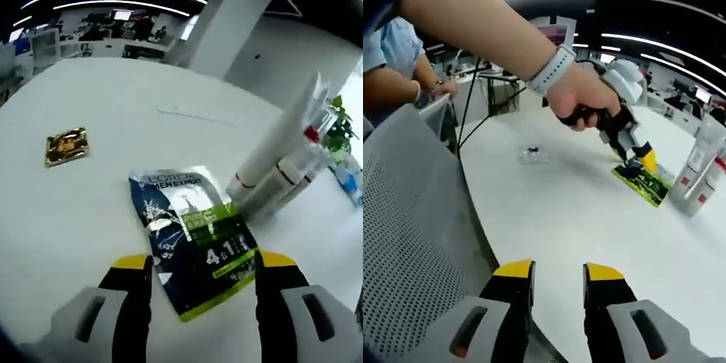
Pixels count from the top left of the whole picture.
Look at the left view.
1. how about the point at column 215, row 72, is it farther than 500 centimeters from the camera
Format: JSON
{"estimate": false}
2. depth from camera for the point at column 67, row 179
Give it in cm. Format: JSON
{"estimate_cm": 14.7}
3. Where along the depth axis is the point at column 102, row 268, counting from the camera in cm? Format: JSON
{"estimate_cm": 10.9}
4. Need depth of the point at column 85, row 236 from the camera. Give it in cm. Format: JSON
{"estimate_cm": 12.0}
